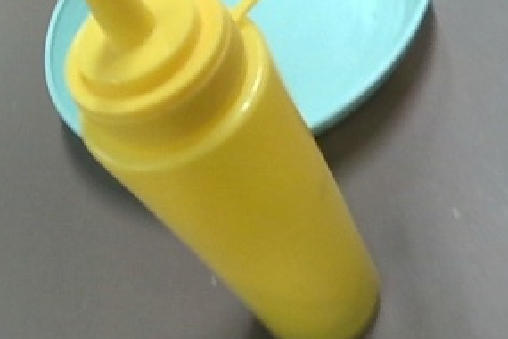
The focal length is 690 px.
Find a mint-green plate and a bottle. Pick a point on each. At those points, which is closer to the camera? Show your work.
Mint-green plate: pixel (339, 22), depth ≈ 33.1 cm
Bottle: pixel (191, 120), depth ≈ 13.8 cm
Compare the depths: 13.8 < 33.1
Closer to the camera: bottle
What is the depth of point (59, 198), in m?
0.33
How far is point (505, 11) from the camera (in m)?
0.31
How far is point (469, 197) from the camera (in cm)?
27.1
